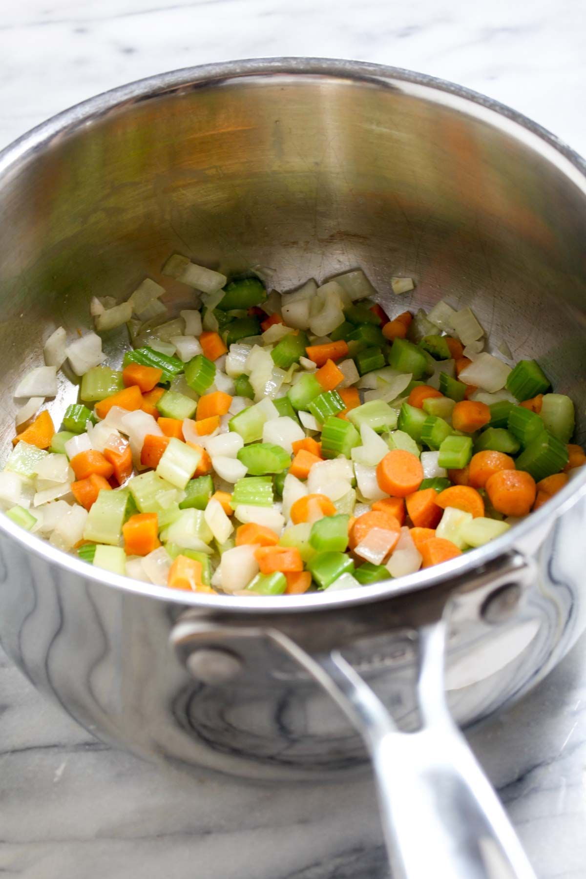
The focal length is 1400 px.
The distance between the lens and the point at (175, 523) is 405mm.
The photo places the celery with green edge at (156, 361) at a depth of 446mm.
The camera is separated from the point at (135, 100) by 401mm.
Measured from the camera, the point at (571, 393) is 415mm away.
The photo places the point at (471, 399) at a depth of 437mm.
